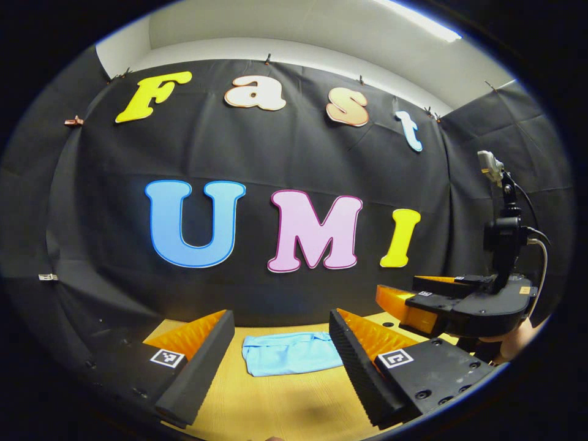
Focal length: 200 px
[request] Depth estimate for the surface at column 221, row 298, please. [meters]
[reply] 0.61 m.
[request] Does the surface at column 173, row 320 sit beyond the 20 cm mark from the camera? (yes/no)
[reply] Yes.
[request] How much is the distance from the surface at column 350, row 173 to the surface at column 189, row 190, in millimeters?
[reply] 570 mm.
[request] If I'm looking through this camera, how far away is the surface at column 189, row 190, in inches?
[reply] 22 in.
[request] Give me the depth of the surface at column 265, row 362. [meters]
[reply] 0.44 m.
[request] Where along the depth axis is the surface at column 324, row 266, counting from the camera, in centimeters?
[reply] 69 cm.
